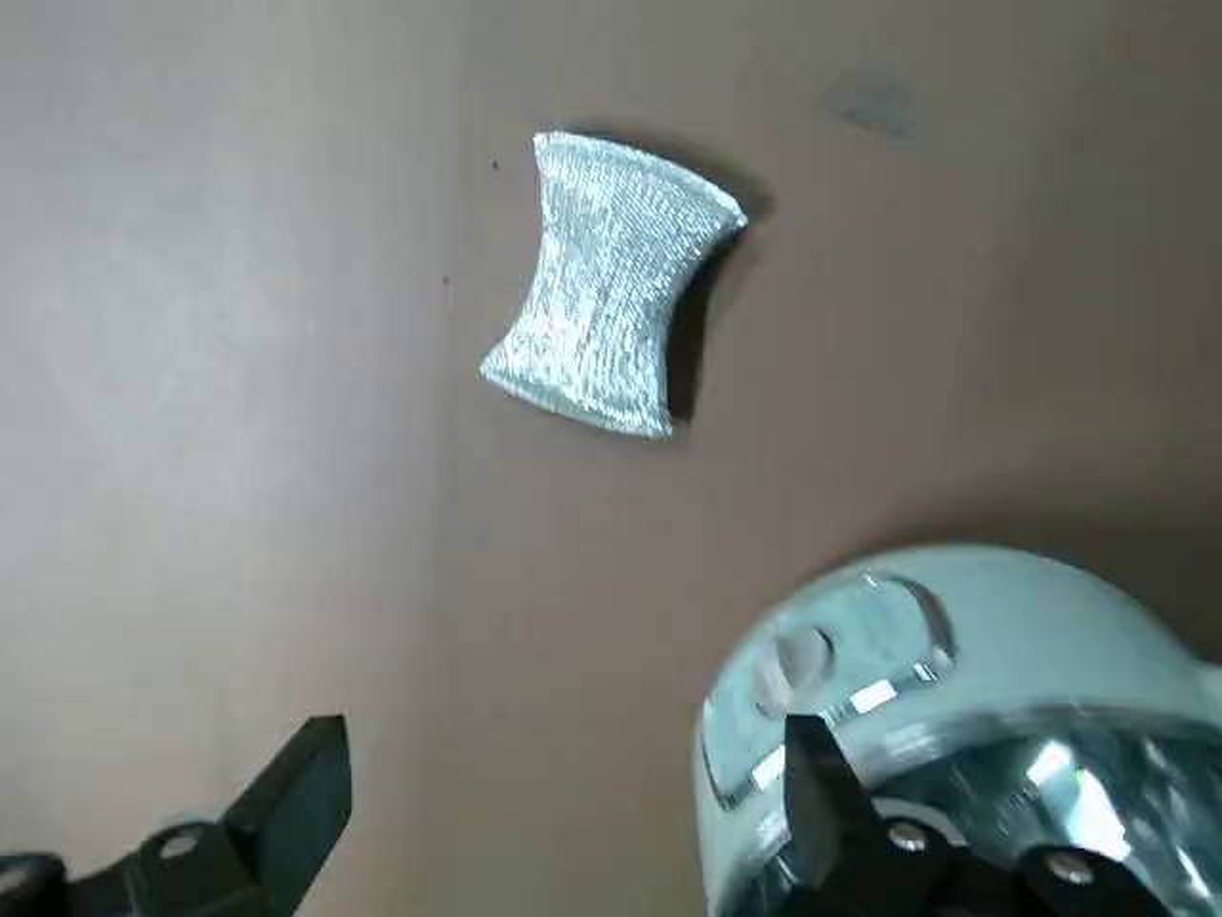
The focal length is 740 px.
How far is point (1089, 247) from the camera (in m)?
0.32
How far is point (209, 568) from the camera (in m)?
0.41
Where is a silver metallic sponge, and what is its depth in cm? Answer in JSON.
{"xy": [611, 289], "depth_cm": 33.1}
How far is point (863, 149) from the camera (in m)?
0.31
